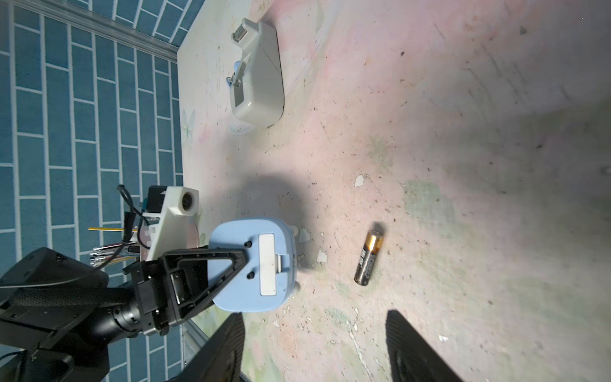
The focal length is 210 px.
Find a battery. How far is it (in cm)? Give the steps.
Pixel: (374, 239)
Edges: (359, 284), (377, 230)
Span in the image = sqrt((377 - 359)^2 + (284 - 230)^2) = 57 px
Real span: about 5.0 cm
Distance from the camera = focal length * real span / span in the image = 210 * 5.0 / 57 = 18.4 cm
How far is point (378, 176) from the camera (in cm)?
19.9
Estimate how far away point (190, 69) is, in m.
0.534
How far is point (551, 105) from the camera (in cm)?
12.5
